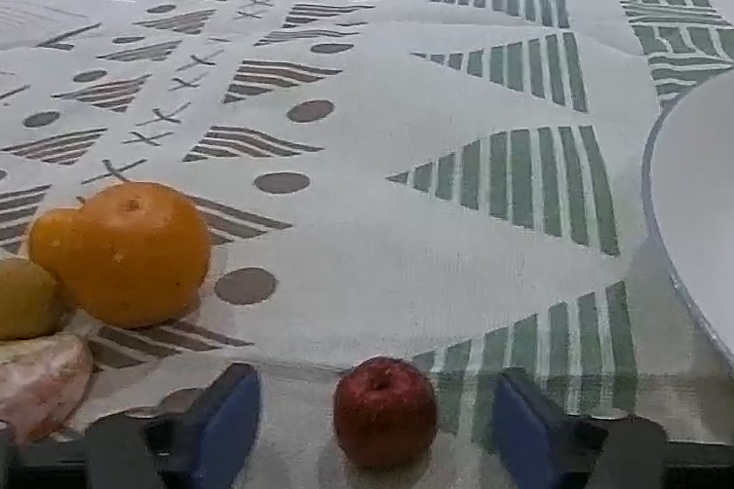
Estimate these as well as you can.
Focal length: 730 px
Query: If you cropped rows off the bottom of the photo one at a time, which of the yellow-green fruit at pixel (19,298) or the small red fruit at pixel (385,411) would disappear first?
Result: The small red fruit.
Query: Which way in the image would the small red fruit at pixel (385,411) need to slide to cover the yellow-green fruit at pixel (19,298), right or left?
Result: Left.
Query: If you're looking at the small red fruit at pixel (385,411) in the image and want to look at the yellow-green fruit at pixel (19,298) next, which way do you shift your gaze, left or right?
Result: Left.
